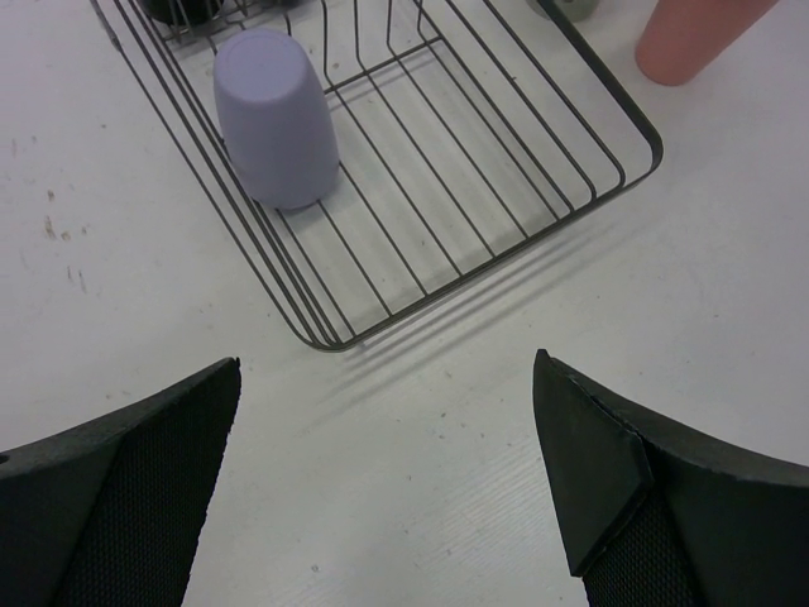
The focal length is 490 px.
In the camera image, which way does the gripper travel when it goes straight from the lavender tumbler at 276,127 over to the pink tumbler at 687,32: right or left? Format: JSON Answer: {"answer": "right"}
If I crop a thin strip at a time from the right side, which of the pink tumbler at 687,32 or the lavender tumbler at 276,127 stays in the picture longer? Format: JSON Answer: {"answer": "the lavender tumbler"}
